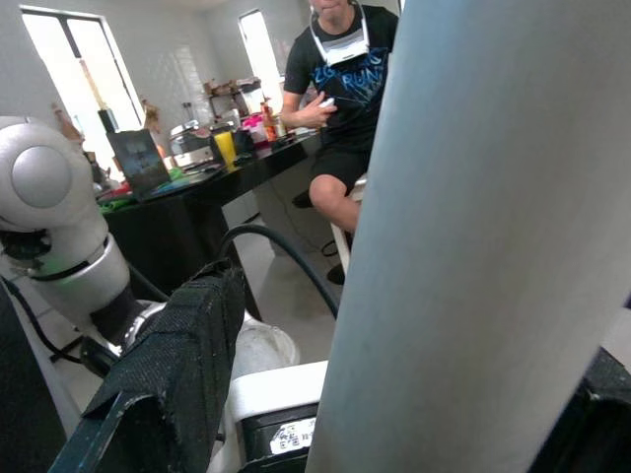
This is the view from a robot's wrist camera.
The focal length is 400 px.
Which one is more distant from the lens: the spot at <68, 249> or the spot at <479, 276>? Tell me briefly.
It's the spot at <68, 249>.

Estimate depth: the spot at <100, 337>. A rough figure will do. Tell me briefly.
Estimated at 32 centimeters.

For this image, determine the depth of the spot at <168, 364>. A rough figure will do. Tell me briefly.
Its depth is about 6 centimeters.

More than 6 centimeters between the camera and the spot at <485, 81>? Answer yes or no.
No

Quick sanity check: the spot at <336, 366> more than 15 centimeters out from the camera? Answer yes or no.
No

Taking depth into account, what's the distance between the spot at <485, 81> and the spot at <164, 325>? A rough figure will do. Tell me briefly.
6 centimeters

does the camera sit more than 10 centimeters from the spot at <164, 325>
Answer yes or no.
No

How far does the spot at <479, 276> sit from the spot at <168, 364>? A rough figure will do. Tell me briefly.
About 5 centimeters apart.

